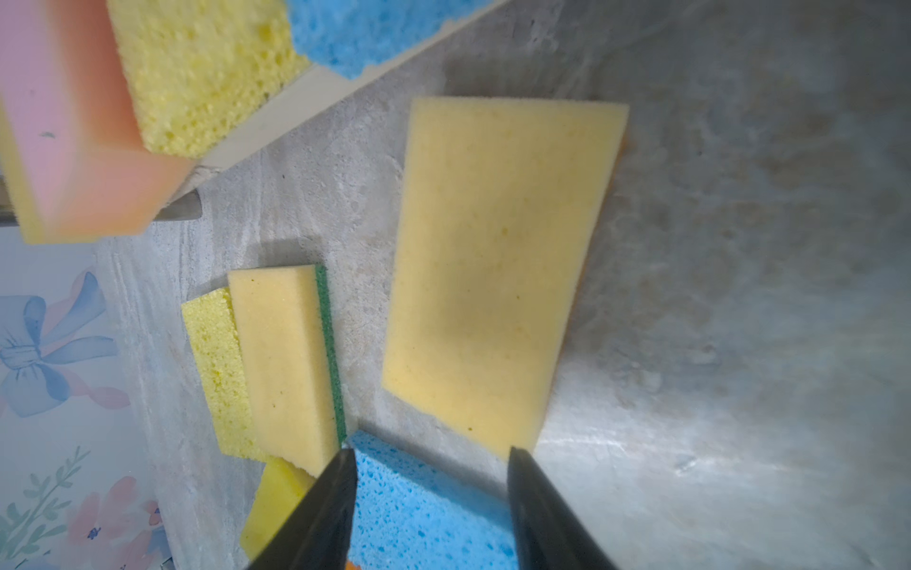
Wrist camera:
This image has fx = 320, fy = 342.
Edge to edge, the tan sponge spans 7 cm.
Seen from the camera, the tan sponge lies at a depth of 11 cm.
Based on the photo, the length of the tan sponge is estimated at 11 cm.
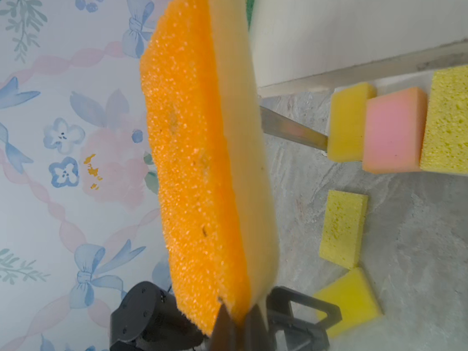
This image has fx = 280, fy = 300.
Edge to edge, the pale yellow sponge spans 7 cm.
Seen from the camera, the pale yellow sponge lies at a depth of 50 cm.
